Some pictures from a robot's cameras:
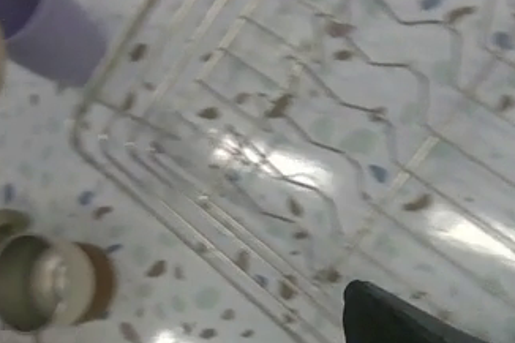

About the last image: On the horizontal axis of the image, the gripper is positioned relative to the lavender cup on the right.
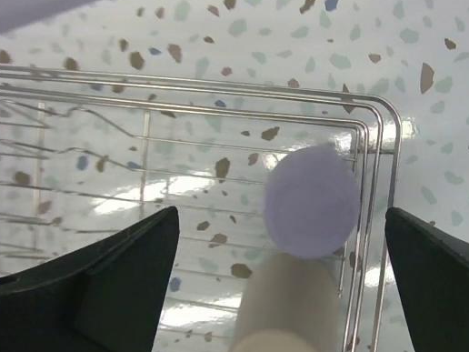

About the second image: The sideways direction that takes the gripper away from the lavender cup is left.
